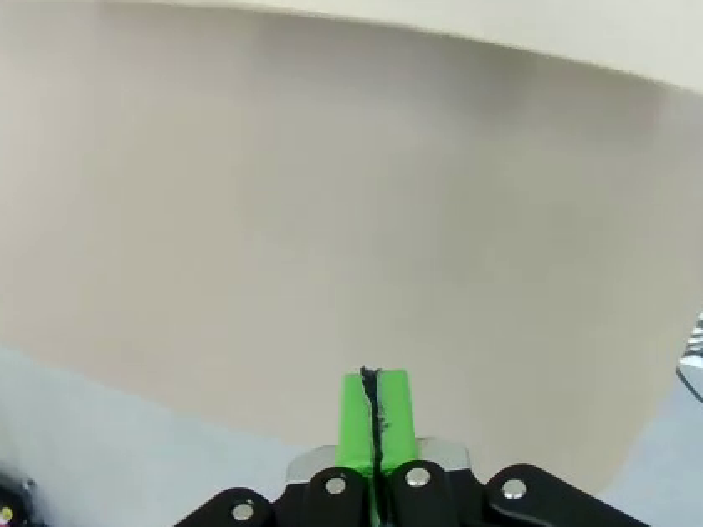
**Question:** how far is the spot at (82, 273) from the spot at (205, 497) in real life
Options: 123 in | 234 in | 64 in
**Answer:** 64 in

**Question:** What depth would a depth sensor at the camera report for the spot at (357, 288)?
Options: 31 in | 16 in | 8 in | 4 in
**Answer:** 16 in

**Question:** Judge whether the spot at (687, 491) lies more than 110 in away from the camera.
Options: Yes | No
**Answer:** No

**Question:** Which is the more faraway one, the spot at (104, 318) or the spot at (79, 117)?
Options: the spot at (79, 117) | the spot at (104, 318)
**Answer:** the spot at (104, 318)

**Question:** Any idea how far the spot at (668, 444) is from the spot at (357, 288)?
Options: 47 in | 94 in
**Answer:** 47 in

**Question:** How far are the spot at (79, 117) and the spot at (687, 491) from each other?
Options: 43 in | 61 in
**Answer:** 61 in

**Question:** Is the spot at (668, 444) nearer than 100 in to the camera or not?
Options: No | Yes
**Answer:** Yes

